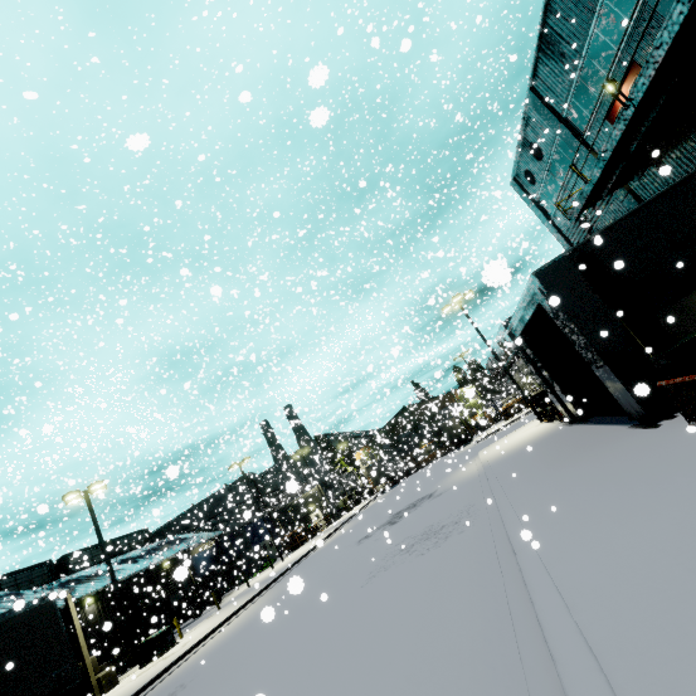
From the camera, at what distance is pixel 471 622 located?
243 inches

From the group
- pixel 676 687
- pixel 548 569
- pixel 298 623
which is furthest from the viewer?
pixel 298 623

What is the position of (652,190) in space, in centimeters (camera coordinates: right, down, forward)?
(1319, -678, 1754)

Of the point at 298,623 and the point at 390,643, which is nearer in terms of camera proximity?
the point at 390,643

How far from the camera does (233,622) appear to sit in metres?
20.0

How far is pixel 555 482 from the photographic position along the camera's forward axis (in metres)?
10.0

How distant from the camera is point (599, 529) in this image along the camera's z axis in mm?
6064

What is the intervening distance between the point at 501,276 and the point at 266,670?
11567 mm

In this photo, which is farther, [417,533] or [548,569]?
[417,533]

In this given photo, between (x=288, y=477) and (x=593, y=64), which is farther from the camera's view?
(x=288, y=477)

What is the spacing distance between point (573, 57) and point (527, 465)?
1701cm

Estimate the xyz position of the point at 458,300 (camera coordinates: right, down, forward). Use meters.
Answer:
(7.89, -3.36, 28.69)

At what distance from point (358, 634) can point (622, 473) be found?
6.33m

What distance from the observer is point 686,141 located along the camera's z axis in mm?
14698

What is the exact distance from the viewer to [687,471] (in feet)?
20.7

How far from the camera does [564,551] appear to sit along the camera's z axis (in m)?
6.00

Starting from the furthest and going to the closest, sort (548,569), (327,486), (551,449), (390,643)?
1. (327,486)
2. (551,449)
3. (390,643)
4. (548,569)

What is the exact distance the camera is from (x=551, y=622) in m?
4.38

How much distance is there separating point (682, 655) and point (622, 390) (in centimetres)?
892

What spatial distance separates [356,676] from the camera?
6.59 metres

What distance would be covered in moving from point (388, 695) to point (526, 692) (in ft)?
7.57

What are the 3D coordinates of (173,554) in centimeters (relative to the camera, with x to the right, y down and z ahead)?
(-1661, 1967, 3797)

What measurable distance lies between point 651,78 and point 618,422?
962 centimetres
